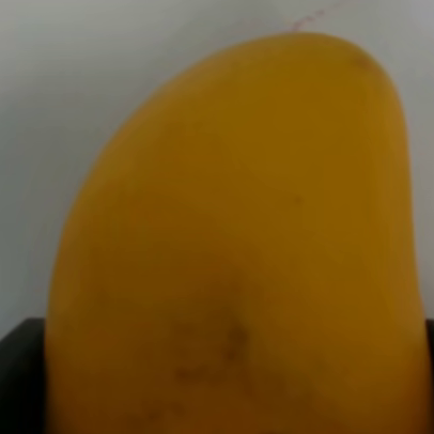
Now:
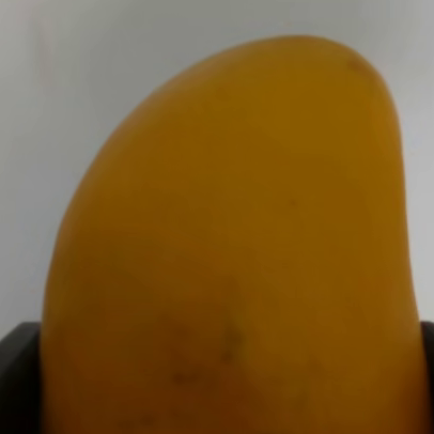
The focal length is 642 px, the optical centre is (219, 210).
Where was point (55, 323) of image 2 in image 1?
on the gripper
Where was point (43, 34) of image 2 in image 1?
out of view
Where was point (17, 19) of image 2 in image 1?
out of view
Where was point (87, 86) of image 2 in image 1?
out of view
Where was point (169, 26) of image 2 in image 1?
out of view
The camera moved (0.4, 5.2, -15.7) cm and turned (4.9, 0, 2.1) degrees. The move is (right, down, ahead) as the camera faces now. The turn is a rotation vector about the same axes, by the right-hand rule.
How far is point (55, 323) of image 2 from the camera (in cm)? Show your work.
Match in image 1: it moves with the camera, so can't triangulate
Depth by eye ≈ 9.7 cm
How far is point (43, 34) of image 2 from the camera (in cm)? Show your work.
Match in image 1: out of view, so can't triangulate
Depth by eye ≈ 29.0 cm
